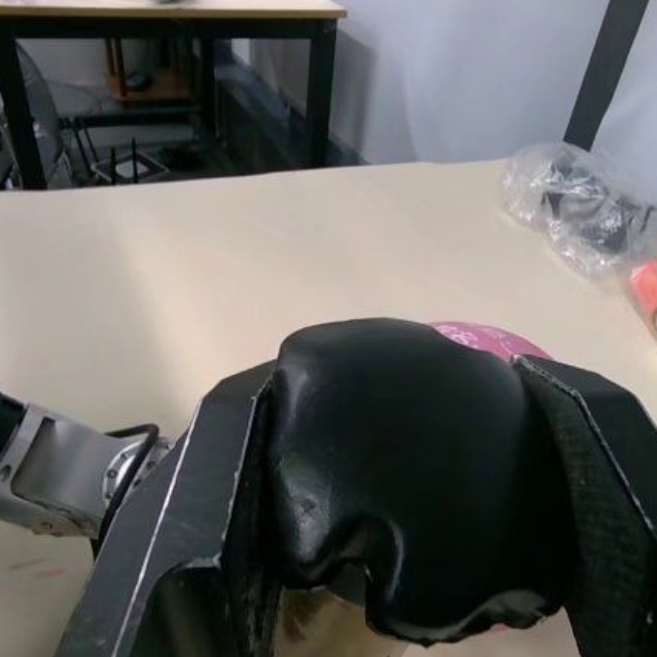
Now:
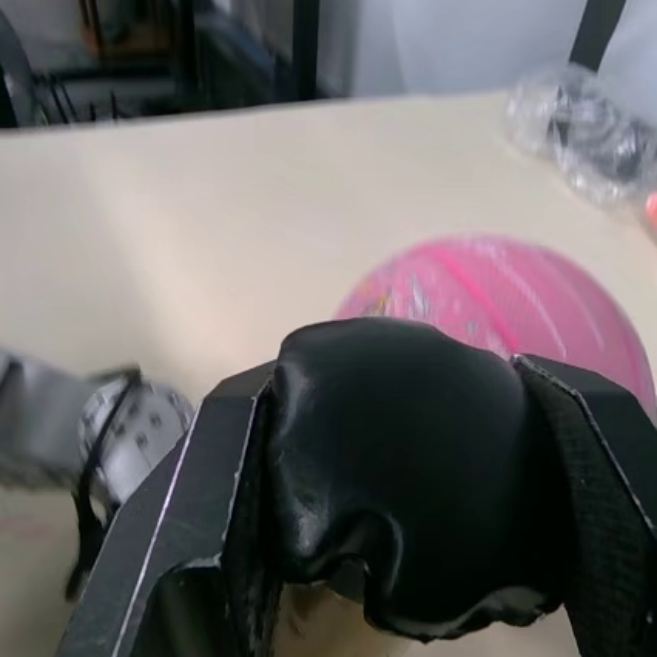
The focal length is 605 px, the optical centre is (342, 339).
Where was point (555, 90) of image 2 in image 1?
[548, 166]
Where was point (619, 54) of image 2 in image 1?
[613, 129]
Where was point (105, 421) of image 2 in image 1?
[126, 475]
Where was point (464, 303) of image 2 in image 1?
hidden
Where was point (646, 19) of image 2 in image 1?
[638, 98]
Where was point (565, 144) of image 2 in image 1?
[556, 216]
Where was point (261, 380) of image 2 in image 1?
on the gripper
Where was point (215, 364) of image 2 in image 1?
hidden
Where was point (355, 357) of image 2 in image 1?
on the gripper
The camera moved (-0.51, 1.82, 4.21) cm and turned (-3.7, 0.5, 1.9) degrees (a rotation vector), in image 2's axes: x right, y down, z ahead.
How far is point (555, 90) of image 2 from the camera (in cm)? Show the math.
In image 1: (548, 166)
Lens distortion: small
Corrected for the turn = (548, 166) rotated by (3.7, -0.5, -1.9) degrees = (540, 117)
Parallax in y = 117 - 90 = 27 px
Pixels from centre = 117 - 339 = -222 px
Depth = (focal length * move down - pixels from centre * move ahead) / parallax = (605 * 1.82 - (-222) * 4.21) / 27 = (1101.1 - (-934.62)) / 27 = 2035.72 / 27 = 75.4 cm
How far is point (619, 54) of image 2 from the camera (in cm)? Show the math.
In image 1: (613, 129)
Lens distortion: small
Corrected for the turn = (613, 129) rotated by (3.7, -0.5, -1.9) degrees = (606, 76)
Parallax in y = 76 - 54 = 22 px
Pixels from centre = 76 - 339 = -263 px
Depth = (focal length * move down - pixels from centre * move ahead) / parallax = (605 * 1.82 - (-263) * 4.21) / 22 = (1101.1 - (-1107.23)) / 22 = 2208.33 / 22 = 100.4 cm
